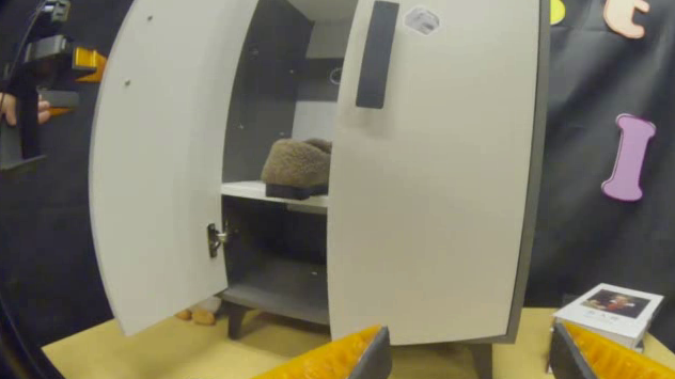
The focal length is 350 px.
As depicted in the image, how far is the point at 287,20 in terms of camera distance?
0.686m

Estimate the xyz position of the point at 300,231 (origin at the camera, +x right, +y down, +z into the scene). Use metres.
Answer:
(-0.094, 0.112, 0.837)

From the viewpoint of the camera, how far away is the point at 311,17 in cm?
74.8

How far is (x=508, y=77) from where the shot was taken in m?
0.390

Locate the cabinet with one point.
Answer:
[335, 113]

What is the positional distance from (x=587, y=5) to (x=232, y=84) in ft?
3.511

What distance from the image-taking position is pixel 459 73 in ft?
1.283

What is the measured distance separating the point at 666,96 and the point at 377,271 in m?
1.046

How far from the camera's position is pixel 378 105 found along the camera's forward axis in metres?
0.378

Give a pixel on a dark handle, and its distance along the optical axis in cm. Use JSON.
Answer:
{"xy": [376, 54], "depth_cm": 37.4}

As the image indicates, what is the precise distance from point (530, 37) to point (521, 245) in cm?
33.8

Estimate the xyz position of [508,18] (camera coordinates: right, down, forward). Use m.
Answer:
(0.215, -0.280, 0.382)

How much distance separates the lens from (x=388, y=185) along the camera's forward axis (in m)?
0.390

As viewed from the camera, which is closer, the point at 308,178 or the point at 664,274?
the point at 308,178

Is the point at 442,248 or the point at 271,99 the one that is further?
the point at 271,99

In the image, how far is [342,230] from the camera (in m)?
0.387

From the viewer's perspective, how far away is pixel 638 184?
0.695 metres

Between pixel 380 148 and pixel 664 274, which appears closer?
pixel 380 148

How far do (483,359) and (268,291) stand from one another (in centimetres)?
38.5
